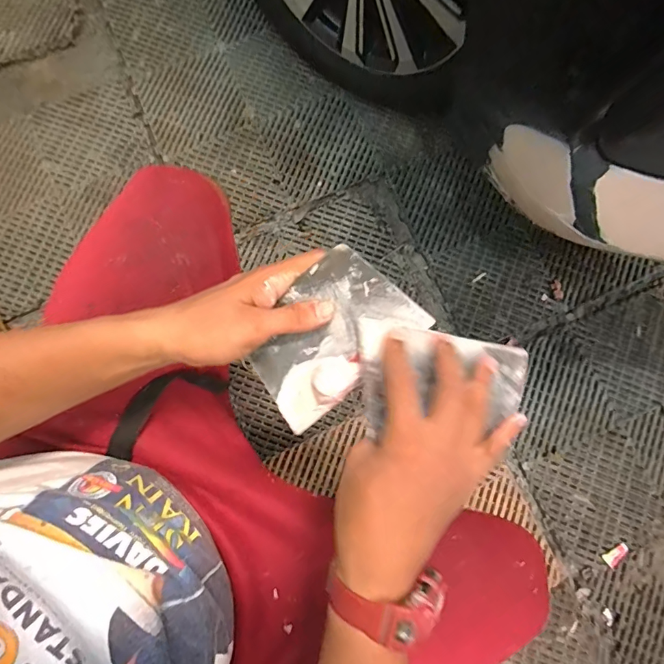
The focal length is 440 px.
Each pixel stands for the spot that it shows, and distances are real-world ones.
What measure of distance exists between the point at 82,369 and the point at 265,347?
0.14m

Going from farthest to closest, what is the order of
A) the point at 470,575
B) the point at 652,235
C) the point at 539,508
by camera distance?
the point at 539,508 → the point at 652,235 → the point at 470,575

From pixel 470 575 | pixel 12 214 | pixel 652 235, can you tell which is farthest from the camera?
pixel 12 214

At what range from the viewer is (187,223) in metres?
0.47

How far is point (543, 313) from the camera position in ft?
2.76

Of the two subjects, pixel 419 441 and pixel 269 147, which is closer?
pixel 419 441

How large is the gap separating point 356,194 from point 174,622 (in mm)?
761

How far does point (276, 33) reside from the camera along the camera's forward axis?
952mm

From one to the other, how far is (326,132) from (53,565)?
844 mm

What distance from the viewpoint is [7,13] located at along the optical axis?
94.3 cm

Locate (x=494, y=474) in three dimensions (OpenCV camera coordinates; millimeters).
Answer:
(295, 258, 793)

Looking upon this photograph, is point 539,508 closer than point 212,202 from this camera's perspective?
No

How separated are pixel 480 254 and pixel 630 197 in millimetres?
380

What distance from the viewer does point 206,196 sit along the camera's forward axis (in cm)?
48.4

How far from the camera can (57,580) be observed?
1.006 ft

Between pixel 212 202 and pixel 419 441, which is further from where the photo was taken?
pixel 212 202

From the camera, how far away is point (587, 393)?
812 millimetres

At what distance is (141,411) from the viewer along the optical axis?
0.45m

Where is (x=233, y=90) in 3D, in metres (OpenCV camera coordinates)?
(-0.207, -0.507, 0.916)

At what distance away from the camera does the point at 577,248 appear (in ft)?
2.84

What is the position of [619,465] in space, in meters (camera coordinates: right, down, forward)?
(0.518, 0.240, 0.789)

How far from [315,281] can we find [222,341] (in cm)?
8.7

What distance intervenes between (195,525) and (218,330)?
223mm
